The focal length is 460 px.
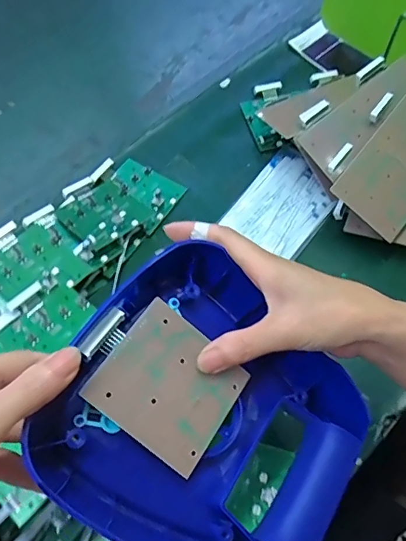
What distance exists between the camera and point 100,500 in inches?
9.98

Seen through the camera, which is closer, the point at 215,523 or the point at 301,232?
the point at 215,523

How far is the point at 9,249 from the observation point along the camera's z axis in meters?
0.448

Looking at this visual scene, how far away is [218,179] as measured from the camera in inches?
21.16

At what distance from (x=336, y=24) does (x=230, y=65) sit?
160 millimetres

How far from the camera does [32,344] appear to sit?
1.288 ft

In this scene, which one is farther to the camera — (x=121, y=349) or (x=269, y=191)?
(x=269, y=191)

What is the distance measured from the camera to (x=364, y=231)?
1.544 feet

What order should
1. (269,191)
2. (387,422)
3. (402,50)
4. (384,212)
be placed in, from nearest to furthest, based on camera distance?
(387,422), (384,212), (269,191), (402,50)

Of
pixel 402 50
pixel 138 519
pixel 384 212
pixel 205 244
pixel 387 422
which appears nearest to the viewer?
pixel 138 519

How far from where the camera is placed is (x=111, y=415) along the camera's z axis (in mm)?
257

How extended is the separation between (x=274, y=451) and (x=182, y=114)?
40.8 cm

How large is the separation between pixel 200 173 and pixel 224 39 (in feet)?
0.853

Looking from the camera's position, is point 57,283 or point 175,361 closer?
point 175,361

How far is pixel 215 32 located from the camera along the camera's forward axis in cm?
68.6

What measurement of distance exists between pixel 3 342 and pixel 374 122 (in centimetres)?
42.0

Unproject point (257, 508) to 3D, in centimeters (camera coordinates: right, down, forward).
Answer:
(4.3, 19.0, 35.9)

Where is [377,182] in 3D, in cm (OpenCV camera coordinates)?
(17.3, -8.7, 46.2)

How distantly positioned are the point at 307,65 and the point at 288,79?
0.155 feet

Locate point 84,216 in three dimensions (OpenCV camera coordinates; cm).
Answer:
(-12.2, -5.5, 48.4)

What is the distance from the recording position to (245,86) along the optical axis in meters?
0.612

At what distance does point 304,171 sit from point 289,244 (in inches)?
4.04

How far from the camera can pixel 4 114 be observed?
0.597 m
